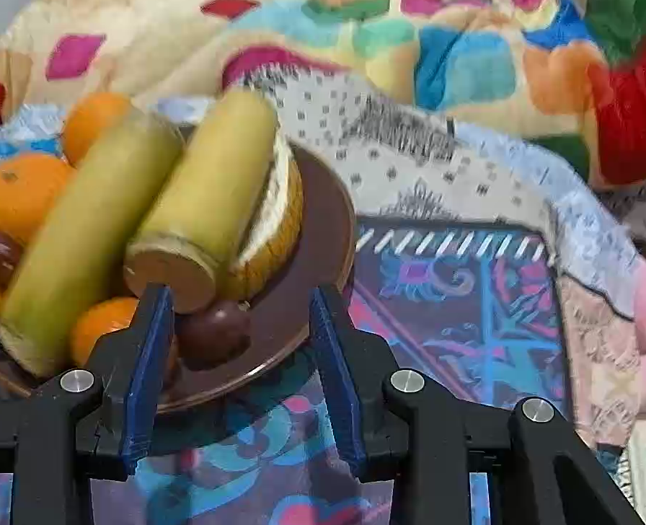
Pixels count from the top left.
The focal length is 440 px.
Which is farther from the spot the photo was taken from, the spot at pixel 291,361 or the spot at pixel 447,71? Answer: The spot at pixel 447,71.
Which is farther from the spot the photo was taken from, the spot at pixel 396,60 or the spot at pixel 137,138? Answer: The spot at pixel 396,60.
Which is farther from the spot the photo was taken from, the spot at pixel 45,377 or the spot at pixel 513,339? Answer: The spot at pixel 513,339.
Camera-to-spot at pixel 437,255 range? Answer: 20.8 centimetres.
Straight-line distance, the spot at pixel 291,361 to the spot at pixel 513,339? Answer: 9.2 centimetres.
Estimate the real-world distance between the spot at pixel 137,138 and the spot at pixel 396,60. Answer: 35.9 centimetres.
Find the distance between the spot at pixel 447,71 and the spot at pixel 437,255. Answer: 32.4 centimetres.
